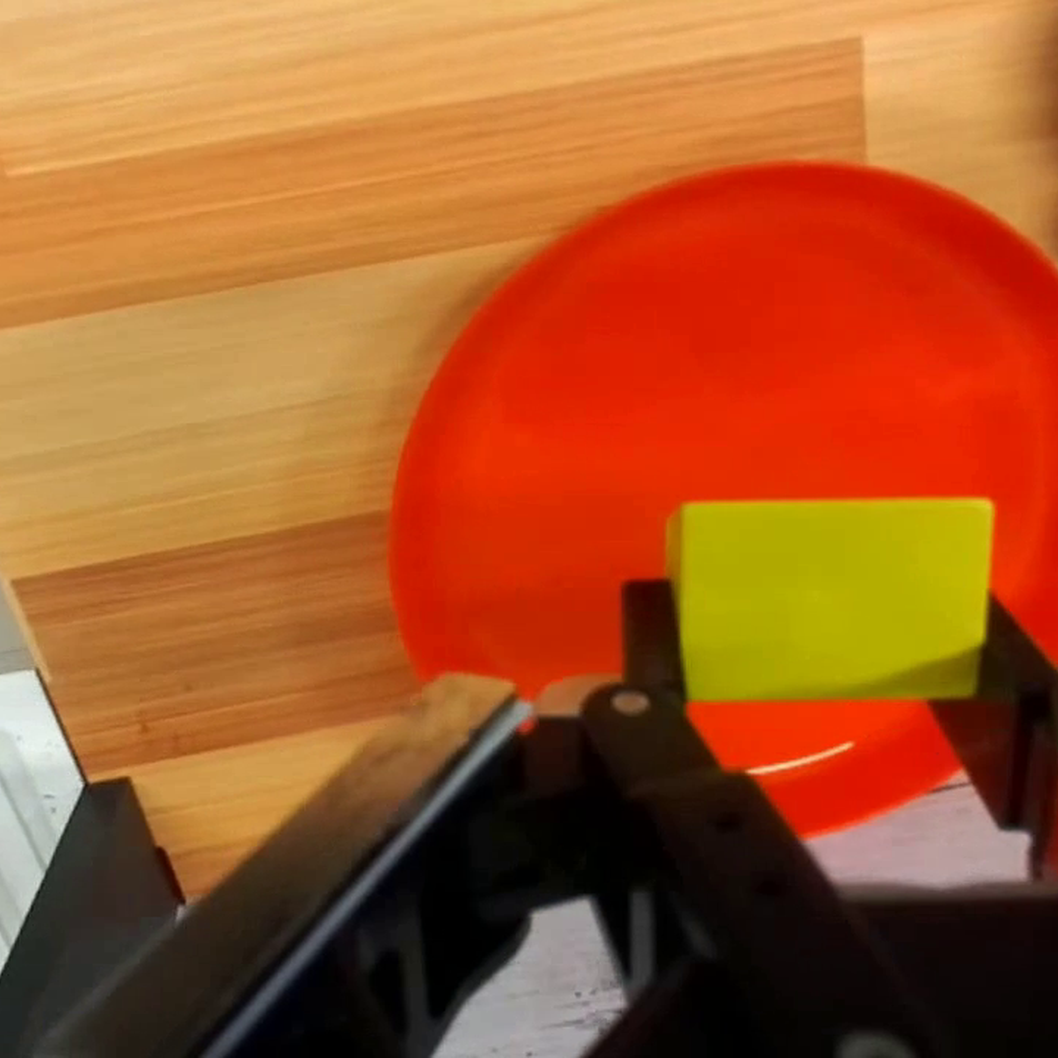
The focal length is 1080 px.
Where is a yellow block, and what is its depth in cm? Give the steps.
Location: (832, 589)
Edge pixels: (678, 602), (987, 598)
Size in pixels = sqrt((987 - 678)**2 + (602 - 598)**2) = 309 px
Actual size ~ 4.2 cm
Depth = focal length * actual size / size in pixels = 1080 * 4.2 / 309 = 14.7 cm
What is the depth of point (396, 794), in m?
0.11
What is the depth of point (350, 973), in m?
0.09
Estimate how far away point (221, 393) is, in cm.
26.1
